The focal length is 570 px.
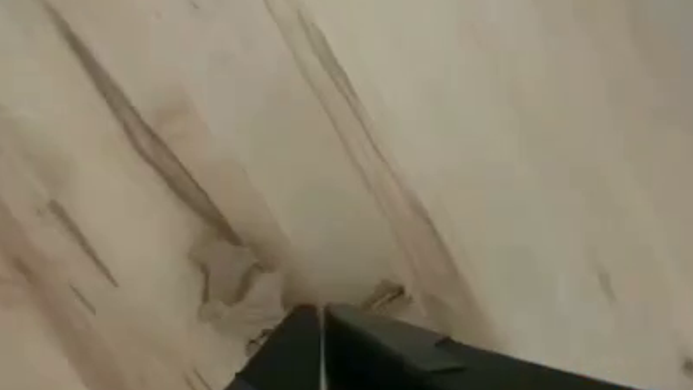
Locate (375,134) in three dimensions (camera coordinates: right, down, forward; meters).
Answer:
(0.008, -0.019, 0.186)

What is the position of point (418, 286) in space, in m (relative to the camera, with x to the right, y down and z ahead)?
(0.023, 0.031, 0.192)

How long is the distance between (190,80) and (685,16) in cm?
15.3

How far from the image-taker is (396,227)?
7.45 inches

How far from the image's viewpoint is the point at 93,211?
18.2 centimetres

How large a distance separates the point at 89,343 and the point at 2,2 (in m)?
0.119

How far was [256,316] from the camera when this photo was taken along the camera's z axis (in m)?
0.189

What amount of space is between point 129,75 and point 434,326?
0.430 ft

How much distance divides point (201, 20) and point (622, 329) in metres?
0.171

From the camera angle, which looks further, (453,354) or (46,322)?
(46,322)

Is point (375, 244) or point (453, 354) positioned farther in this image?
point (375, 244)

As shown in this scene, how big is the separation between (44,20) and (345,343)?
156mm

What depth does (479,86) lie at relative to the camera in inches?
7.37

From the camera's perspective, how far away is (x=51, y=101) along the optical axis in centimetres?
17.8

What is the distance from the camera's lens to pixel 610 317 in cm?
19.6

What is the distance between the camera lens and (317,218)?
18.7 cm

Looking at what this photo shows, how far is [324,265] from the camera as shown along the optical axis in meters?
0.189

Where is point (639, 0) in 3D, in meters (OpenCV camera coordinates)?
(0.087, -0.058, 0.188)

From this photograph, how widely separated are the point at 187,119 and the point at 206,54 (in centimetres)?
2.1

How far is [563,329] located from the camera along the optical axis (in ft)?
0.643
